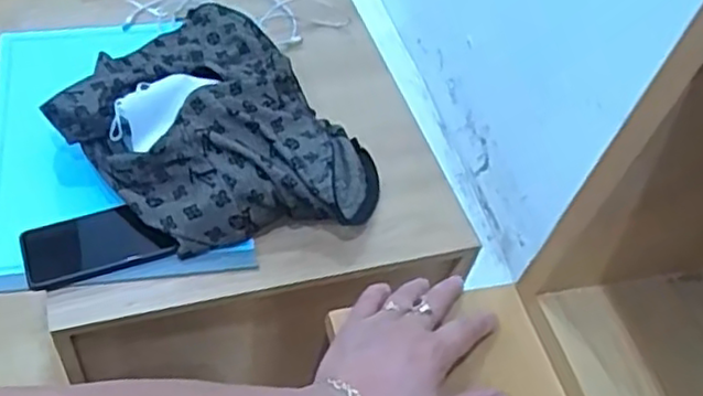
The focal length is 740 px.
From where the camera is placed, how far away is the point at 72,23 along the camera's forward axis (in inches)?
39.48

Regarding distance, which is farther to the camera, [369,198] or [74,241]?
[369,198]

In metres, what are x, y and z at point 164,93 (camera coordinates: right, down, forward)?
(-0.209, -0.117, 0.807)

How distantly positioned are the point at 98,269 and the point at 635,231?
509mm

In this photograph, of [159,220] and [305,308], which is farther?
[305,308]

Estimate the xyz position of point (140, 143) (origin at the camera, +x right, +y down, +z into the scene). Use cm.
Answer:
(-23.1, -6.0, 78.6)

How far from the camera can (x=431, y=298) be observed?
53.7 cm

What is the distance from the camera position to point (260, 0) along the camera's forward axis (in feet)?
3.52

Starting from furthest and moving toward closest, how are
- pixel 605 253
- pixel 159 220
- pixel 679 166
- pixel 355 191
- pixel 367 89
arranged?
pixel 367 89
pixel 355 191
pixel 159 220
pixel 605 253
pixel 679 166

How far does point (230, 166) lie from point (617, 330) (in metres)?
0.40

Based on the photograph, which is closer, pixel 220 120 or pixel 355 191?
pixel 220 120

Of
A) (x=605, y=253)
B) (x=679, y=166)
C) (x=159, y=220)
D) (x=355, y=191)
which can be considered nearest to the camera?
(x=679, y=166)

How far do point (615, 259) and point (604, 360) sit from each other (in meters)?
0.07

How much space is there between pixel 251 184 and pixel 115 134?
0.17 meters

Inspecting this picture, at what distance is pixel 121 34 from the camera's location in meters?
1.00

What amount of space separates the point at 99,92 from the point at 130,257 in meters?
0.19

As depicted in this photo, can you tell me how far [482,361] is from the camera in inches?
21.33

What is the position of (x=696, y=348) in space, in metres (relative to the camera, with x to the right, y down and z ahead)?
(0.235, 0.105, 0.557)

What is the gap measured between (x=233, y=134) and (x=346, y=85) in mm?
265

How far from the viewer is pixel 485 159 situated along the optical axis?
1.19m

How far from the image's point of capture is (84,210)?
2.613 feet

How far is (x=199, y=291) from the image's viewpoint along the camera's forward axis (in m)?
0.77

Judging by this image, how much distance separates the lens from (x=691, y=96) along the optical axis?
0.41 metres
